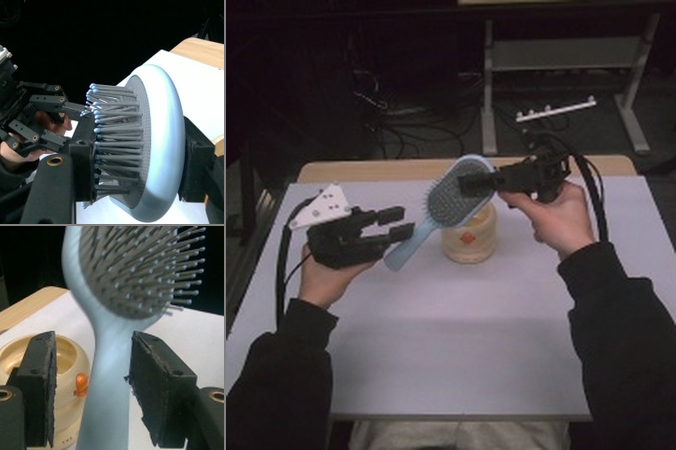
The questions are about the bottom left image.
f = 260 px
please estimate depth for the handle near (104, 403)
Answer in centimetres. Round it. It's about 13 centimetres away.
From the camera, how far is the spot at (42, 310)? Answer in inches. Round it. The depth is 22 inches.
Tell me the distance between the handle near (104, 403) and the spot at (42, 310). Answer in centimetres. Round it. Around 45 centimetres.
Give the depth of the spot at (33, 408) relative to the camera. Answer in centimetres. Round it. Depth: 8 centimetres.
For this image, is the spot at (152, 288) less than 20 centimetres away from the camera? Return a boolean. True
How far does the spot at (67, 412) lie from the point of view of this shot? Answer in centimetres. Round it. Approximately 25 centimetres.
